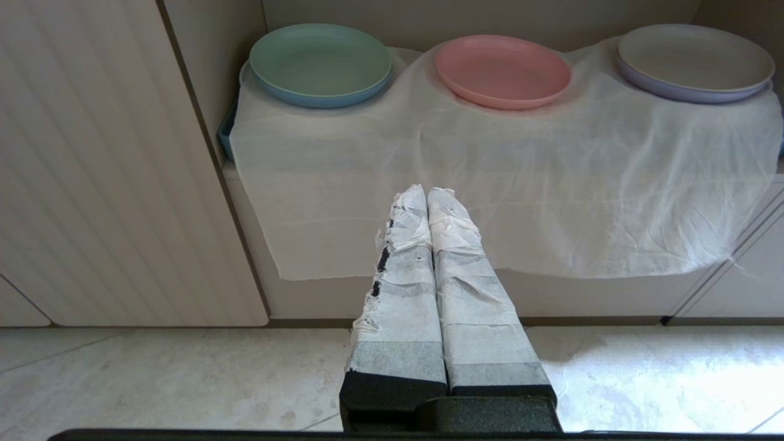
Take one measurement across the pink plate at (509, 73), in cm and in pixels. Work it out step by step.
Physical size ≈ 19.5 cm
Endpoints: (435, 61), (568, 83)
Size in the image = √((568 - 435)² + (83 - 61)²) = 135 px
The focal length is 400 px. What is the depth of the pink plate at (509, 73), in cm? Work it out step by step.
Distance = focal length × physical size / size in the image = 400 × 19.5 / 135 = 57.8 cm
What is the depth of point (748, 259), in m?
0.674
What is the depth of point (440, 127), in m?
0.521
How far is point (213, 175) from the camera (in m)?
0.505
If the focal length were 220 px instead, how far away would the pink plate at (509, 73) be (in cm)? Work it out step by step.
Distance = focal length × physical size / size in the image = 220 × 19.5 / 135 = 31.8 cm
